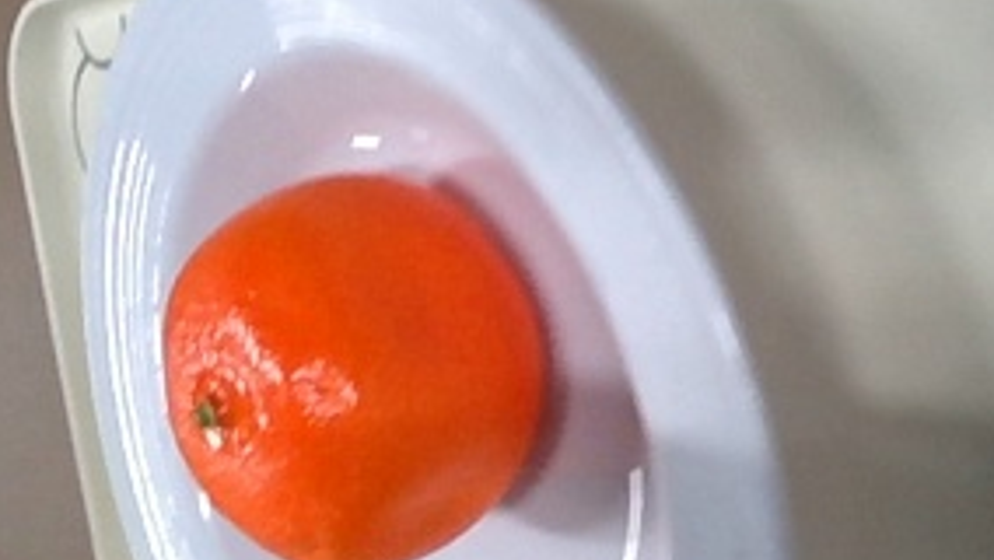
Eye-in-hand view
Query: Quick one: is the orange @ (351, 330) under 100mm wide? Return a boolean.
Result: True
